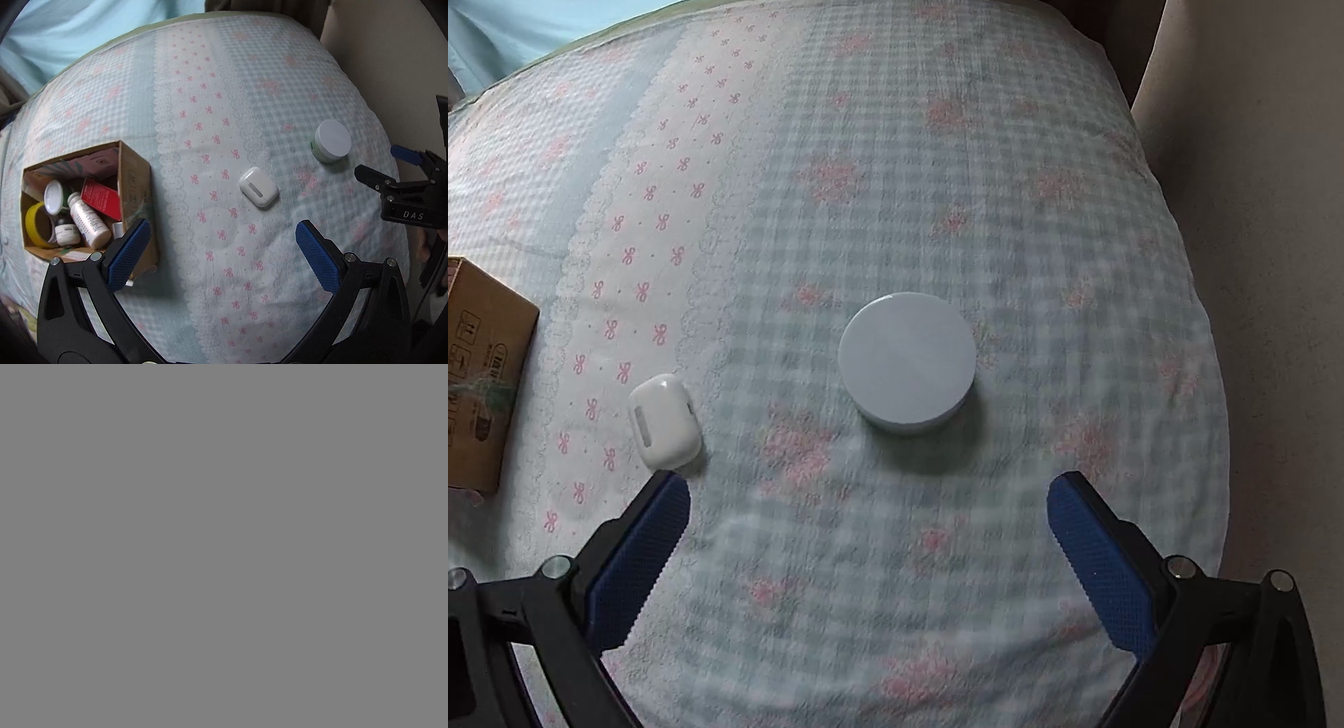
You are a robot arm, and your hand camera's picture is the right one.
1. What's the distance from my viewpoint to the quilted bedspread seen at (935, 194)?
I'd say 28.0 centimetres.
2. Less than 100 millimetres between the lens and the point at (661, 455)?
no
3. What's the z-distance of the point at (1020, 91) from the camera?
Around 32.2 centimetres.
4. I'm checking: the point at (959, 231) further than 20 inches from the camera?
no
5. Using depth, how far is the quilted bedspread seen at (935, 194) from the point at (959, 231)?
Just about 3.4 centimetres.
